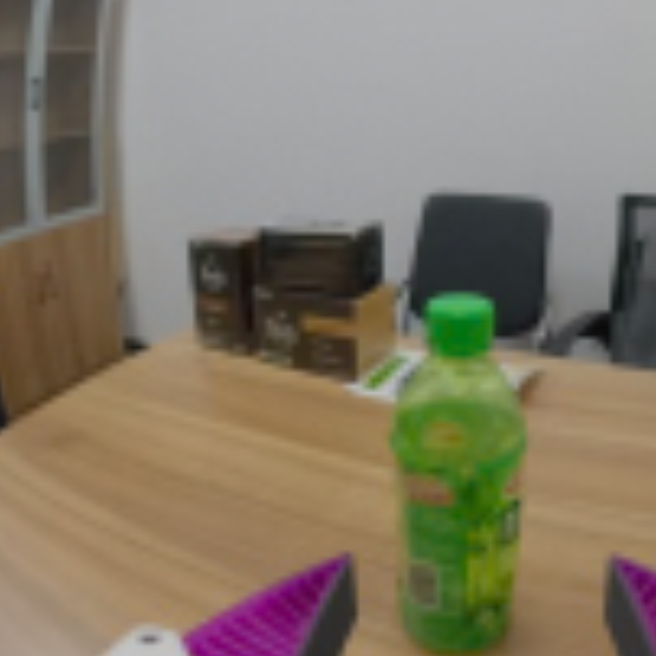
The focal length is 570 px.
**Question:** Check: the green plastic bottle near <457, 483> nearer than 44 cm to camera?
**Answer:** Yes

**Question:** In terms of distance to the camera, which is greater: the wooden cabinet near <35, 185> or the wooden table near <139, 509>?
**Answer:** The wooden cabinet

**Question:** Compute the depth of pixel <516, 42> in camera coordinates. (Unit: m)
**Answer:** Approx. 1.508 m

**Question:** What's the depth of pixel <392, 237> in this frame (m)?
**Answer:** Approx. 1.909 m

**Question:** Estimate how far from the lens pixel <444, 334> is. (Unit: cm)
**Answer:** Approx. 24.8 cm

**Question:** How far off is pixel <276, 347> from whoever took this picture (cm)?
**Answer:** Approx. 73.2 cm

